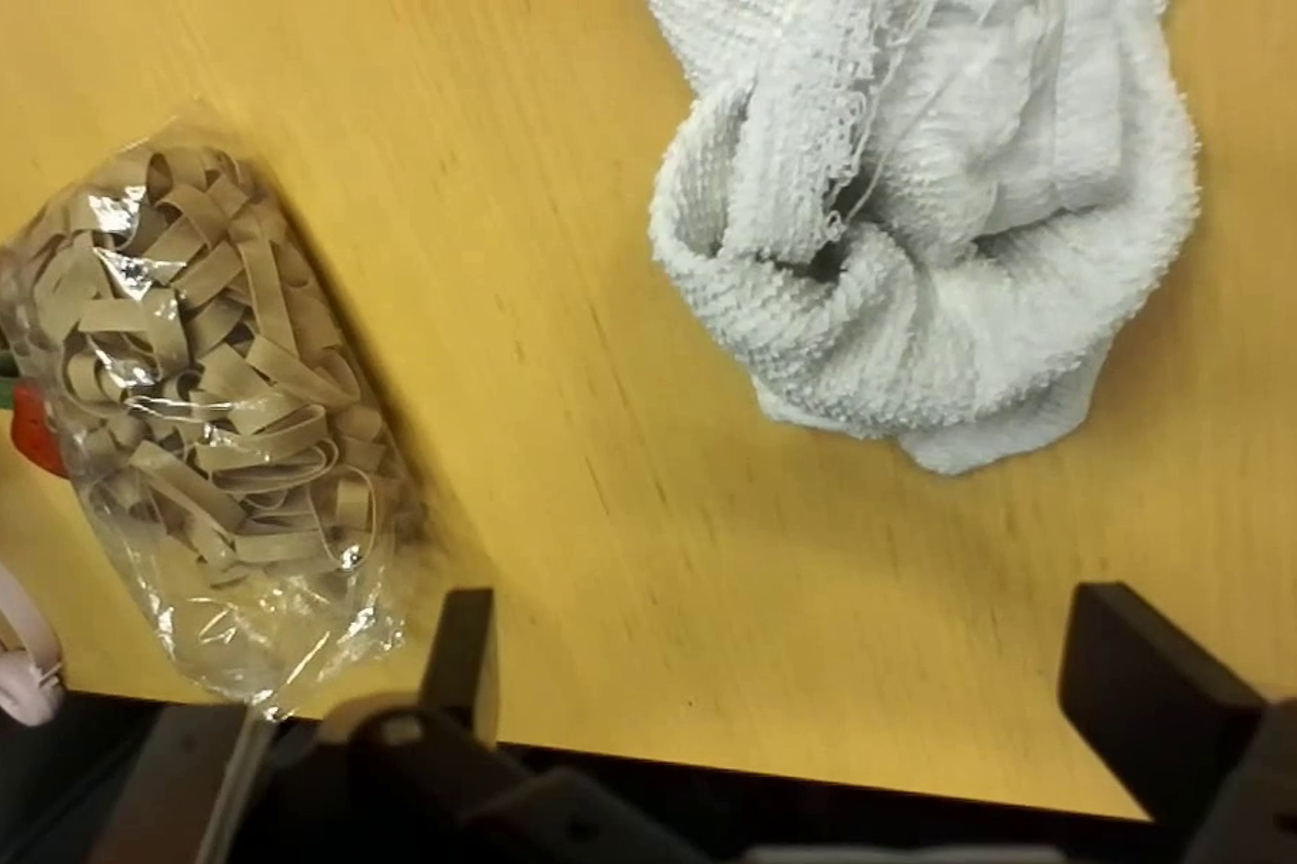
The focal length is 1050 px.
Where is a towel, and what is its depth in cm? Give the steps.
Pixel: (924, 197)
Edges: (650, 237), (1184, 237)
Span in the image = 1184 - 650 = 534 px
Physical span ≈ 13.6 cm
Distance = focal length * physical span / span in the image = 1050 * 13.6 / 534 = 26.7 cm
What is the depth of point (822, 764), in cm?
48.4
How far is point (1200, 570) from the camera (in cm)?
34.0
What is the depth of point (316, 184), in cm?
44.2
